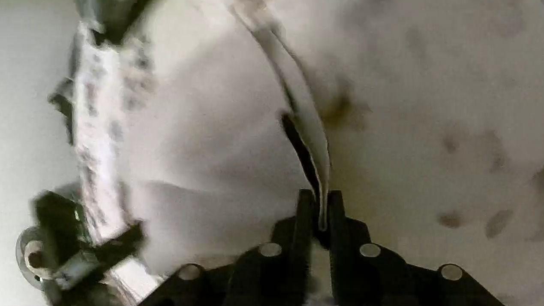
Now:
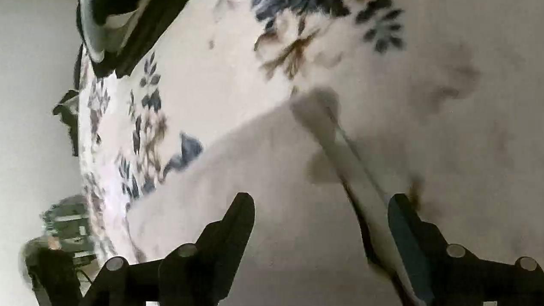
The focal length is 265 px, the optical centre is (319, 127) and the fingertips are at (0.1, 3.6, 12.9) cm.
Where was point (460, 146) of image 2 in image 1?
[383, 52]
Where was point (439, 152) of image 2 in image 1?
[365, 58]
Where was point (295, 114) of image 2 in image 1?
[250, 45]
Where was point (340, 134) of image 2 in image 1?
[285, 54]
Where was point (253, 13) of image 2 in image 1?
out of view
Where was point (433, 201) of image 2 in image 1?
[361, 101]
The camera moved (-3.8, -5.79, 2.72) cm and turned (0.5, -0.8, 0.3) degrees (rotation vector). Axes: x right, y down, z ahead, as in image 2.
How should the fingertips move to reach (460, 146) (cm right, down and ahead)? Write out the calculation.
In image 1: (383, 52)
Lens distortion: large, but it mostly cancels out here
Corrected for the turn = (383, 52) rotated by (-0.5, 0.8, -0.3) degrees = (386, 54)
Parallax in y = 54 - 146 = -92 px
Pixels from centre = 54 - 127 = -73 px
Depth = (focal length × move down - pixels from centre × move ahead) / parallax = (265 × (-5.79) - (-73) × 2.72) / (-92) = (-1534.35 - (-198.56)) / (-92) = -1335.79 / (-92) = 14.5 cm
Right of the camera ≈ 8.6 cm
Down from the camera ≈ 1.2 cm
From the fingertips = (right, down, depth) - fingertips = (8.6, 1.2, 14.5) - (0.1, 3.6, 12.9) = (8.5, -2.4, 1.6) cm
Would closing now pinch that exact spot? no
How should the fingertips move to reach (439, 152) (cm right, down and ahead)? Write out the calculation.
In image 1: (365, 58)
Lens distortion: small
Corrected for the turn = (365, 58) rotated by (-0.5, 0.8, -0.3) degrees = (368, 60)
Parallax in y = 60 - 152 = -92 px
Pixels from centre = 60 - 127 = -67 px
Depth = (focal length × move down - pixels from centre × move ahead) / parallax = (265 × (-5.79) - (-67) × 2.72) / (-92) = (-1534.35 - (-182.24)) / (-92) = -1352.11 / (-92) = 14.7 cm
Right of the camera ≈ 7.2 cm
Down from the camera ≈ 1.5 cm
From the fingertips = (right, down, depth) - fingertips = (7.2, 1.5, 14.7) - (0.1, 3.6, 12.9) = (7.1, -2.1, 1.8) cm
Would closing now pinch that exact spot? no
